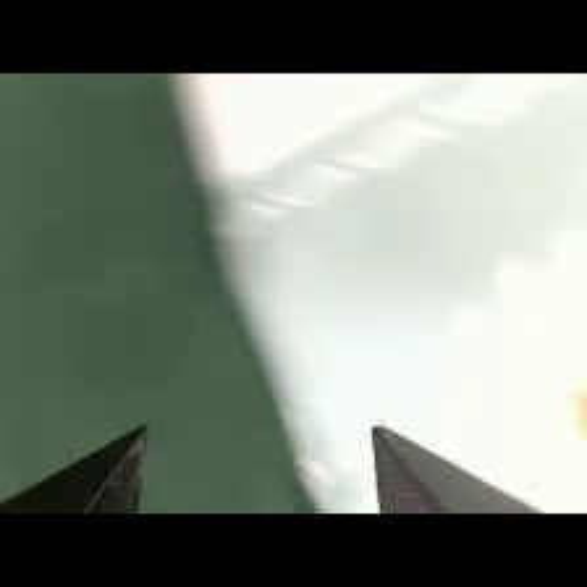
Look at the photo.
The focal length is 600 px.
**Question:** depth from camera for point [32, 176]
Answer in m. Number only.
**Answer:** 0.316

**Question:** What's the camera depth reading for point [69, 242], in m? Number only.
**Answer:** 0.317

**Question:** How much is the distance from point [150, 473] to point [218, 386], in m? Number only.
**Answer:** 0.067

**Question:** Looking at this photo, what's the depth of point [229, 265], in m? Number only.
**Answer:** 0.282

**Question:** What's the camera depth reading for point [428, 224], in m? Number only.
**Answer:** 0.225

